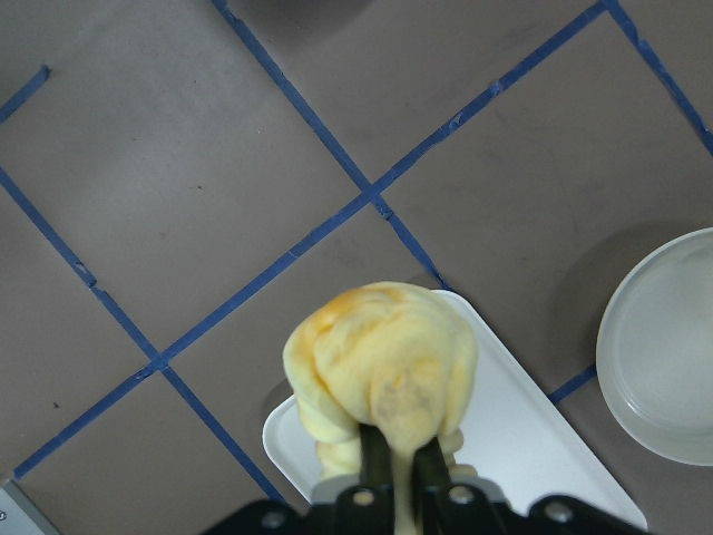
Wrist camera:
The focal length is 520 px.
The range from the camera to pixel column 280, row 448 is 18.3 inches.
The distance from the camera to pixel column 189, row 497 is 18.8 inches.
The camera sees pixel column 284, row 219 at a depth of 17.3 inches.
